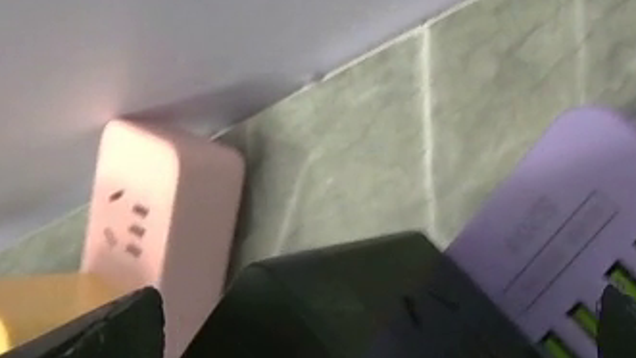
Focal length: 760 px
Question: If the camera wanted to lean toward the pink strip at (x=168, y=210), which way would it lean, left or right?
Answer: left

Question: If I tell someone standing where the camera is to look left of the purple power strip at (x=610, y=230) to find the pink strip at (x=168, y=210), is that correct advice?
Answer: yes

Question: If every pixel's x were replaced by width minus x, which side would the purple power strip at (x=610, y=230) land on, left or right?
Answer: left

